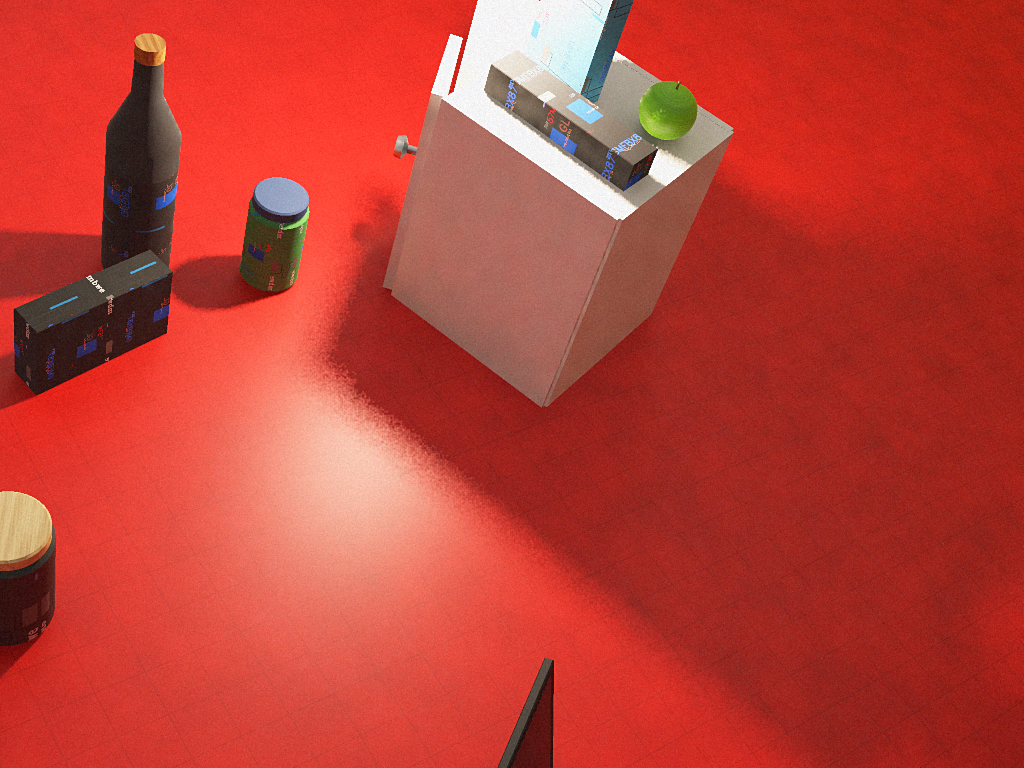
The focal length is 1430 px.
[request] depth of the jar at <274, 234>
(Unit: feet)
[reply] Along the camera's viewing axis, the jar at <274, 234> is 5 ft out.
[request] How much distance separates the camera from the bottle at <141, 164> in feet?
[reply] The range from the camera to the bottle at <141, 164> is 5 ft.
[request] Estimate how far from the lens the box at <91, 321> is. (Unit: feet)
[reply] From the viewpoint of this photo, the box at <91, 321> is 5 ft away.
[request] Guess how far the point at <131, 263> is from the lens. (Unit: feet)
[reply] The point at <131, 263> is at a depth of 5 ft.
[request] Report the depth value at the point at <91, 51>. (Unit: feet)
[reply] The camera is separated from the point at <91, 51> by 6 ft.
